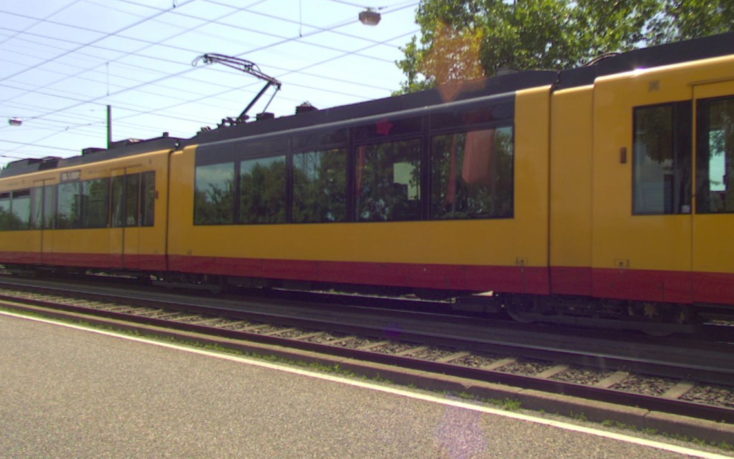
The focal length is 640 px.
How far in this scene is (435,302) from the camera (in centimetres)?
1232

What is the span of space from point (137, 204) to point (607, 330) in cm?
1177

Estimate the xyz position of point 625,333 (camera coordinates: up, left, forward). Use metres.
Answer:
(-1.34, -3.43, 8.50)

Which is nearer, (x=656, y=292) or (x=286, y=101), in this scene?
(x=656, y=292)

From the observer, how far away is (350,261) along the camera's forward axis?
1113 cm

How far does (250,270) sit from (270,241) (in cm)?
84

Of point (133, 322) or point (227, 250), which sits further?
point (227, 250)

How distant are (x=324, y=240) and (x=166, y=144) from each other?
5.95m

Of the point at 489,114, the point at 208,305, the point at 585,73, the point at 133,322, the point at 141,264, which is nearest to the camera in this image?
the point at 585,73

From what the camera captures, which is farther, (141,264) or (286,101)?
(141,264)

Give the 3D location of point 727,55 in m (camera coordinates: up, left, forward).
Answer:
(1.94, -4.12, 7.25)

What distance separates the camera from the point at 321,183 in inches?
604

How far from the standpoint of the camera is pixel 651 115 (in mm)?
7836

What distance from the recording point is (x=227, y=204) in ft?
44.6

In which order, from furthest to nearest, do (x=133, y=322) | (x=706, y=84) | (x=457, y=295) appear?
(x=133, y=322) > (x=457, y=295) > (x=706, y=84)

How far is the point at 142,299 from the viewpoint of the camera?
15.0 meters

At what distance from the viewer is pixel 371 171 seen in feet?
46.6

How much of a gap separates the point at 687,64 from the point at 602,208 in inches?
77.5

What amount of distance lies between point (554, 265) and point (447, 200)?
91.3 inches

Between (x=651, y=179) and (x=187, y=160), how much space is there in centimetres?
1024

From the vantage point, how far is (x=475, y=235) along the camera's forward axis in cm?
943

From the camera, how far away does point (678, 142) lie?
760 centimetres

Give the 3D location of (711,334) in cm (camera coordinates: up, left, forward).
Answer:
(-121, -408, 756)
